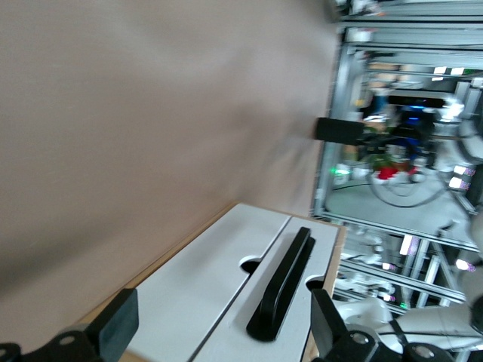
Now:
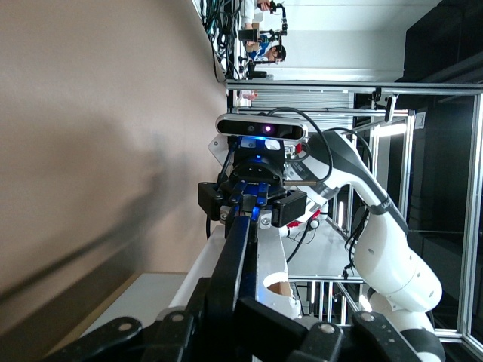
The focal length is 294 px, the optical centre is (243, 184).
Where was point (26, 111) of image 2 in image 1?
[178, 98]
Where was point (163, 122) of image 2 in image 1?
[266, 81]
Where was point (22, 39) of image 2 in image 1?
[178, 52]
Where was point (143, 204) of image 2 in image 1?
[243, 151]
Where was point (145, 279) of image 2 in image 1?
[240, 207]
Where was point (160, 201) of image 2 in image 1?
[257, 148]
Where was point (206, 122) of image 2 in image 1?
[309, 70]
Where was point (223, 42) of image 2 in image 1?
out of view
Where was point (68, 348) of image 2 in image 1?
on the gripper
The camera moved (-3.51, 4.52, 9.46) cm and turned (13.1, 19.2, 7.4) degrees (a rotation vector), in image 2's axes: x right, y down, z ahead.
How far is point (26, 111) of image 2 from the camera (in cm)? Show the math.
In image 1: (178, 98)
Lens distortion: small
With the camera's turn undone = (178, 98) rotated by (-13.1, -19.2, -7.4) degrees = (59, 177)
Disparity in y = 177 - 111 = 66 px
Pixels from centre = 177 - 184 = -7 px
Depth = (focal length * move down - pixels from centre * move ahead) / disparity = (294 * 4.52 - (-7) * 9.46) / 66 = (1328.88 - (-66.22)) / 66 = 1395.1 / 66 = 21.1 cm
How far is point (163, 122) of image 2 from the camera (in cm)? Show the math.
In image 1: (266, 81)
Lens distortion: small
With the camera's turn undone = (266, 81) rotated by (-13.1, -19.2, -7.4) degrees = (158, 154)
Disparity in y = 154 - 122 = 32 px
Pixels from centre = 154 - 184 = -30 px
Depth = (focal length * move down - pixels from centre * move ahead) / disparity = (294 * 4.52 - (-30) * 9.46) / 32 = (1328.88 - (-283.8)) / 32 = 1612.68 / 32 = 50.4 cm
